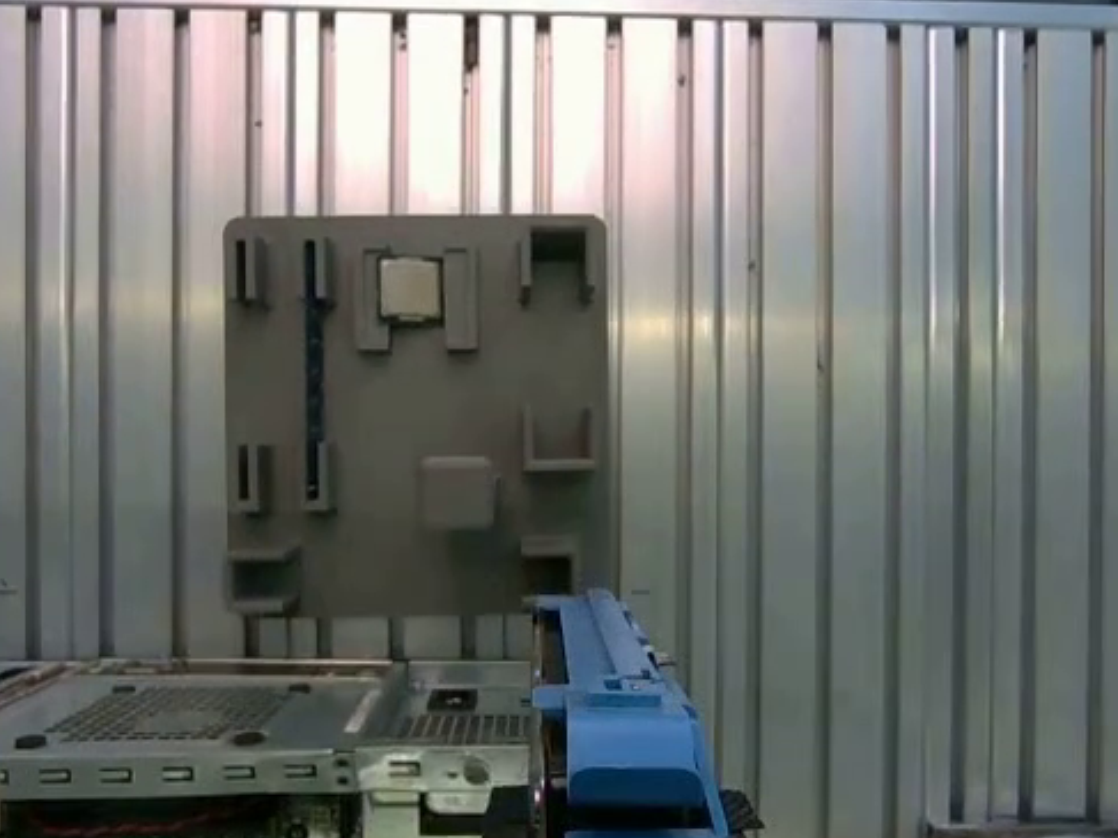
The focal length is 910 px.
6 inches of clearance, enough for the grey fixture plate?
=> No.
